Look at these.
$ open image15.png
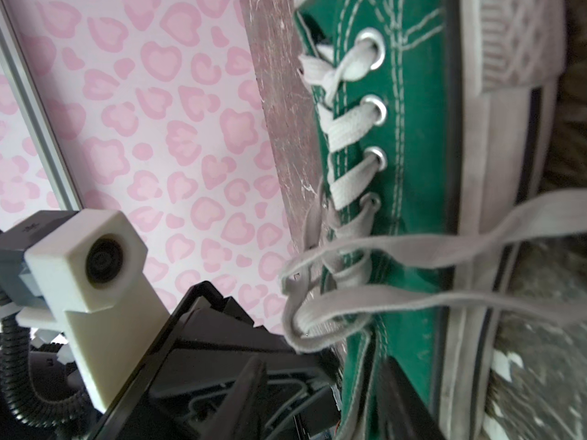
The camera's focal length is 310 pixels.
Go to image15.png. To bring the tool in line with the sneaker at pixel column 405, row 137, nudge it right.
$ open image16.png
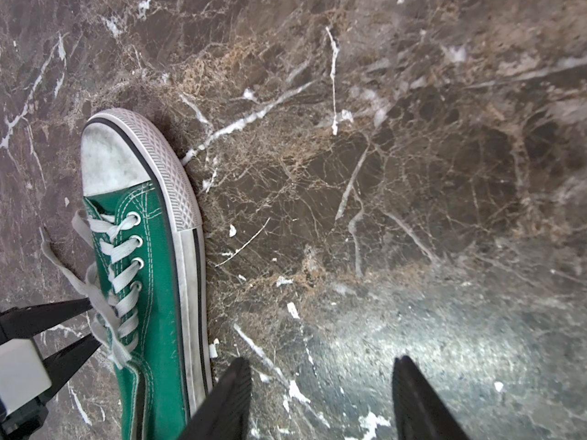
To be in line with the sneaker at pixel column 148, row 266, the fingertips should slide 12 cm to the left.
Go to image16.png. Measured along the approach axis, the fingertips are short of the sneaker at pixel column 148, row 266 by 12 cm.
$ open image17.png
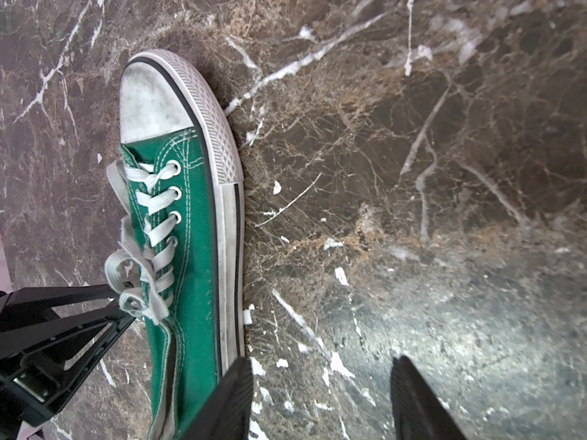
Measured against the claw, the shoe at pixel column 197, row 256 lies left.
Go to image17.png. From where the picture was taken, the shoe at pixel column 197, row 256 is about 21 cm away.
